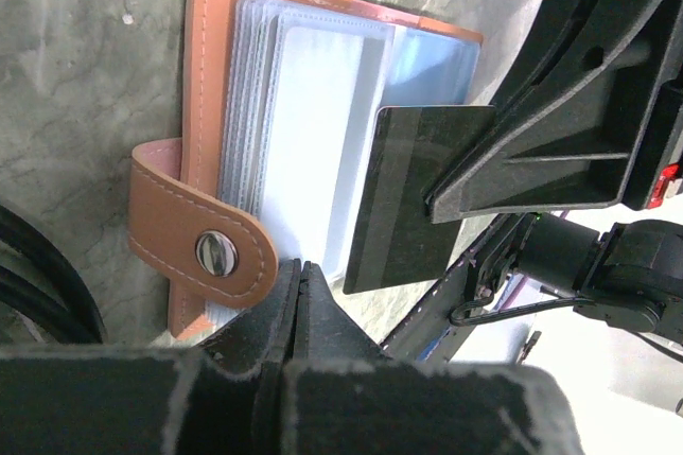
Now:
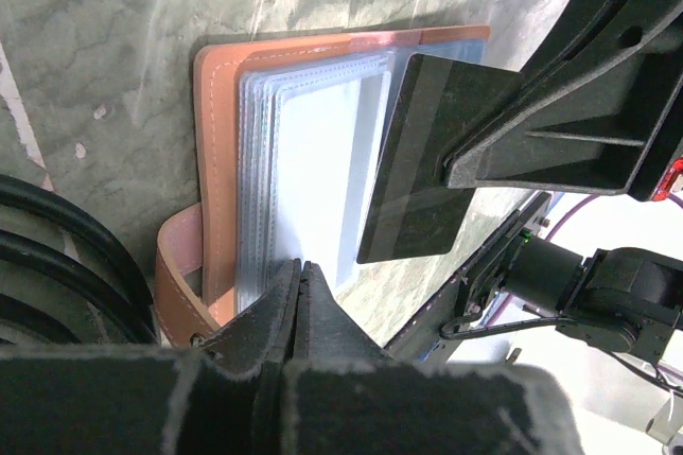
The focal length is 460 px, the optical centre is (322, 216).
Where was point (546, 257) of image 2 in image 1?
[560, 234]
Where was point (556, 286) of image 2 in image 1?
[572, 265]
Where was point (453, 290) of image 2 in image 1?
[461, 273]
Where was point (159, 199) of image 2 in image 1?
[87, 181]
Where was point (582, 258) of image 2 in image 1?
[599, 233]
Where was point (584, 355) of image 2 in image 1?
[608, 335]
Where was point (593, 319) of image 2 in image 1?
[613, 299]
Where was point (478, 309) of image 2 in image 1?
[489, 292]
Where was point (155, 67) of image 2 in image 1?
[58, 22]
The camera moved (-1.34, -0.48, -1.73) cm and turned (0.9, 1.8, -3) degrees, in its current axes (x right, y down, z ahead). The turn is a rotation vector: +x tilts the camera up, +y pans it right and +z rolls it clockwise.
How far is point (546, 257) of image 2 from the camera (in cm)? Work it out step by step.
Match in image 1: (560, 234)
Lens distortion: small
Corrected for the turn = (560, 234) rotated by (-0.9, -1.8, 3) degrees = (541, 253)
Parallax in x = 541 - 546 = -5 px, too small to triangulate
Depth by eye ~ 42.2 cm
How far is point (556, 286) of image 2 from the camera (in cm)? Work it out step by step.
Match in image 1: (572, 265)
Lens distortion: small
Corrected for the turn = (572, 265) rotated by (-0.9, -1.8, 3) degrees = (551, 284)
Parallax in x = 551 - 556 = -5 px, too small to triangulate
Depth by eye ~ 41.1 cm
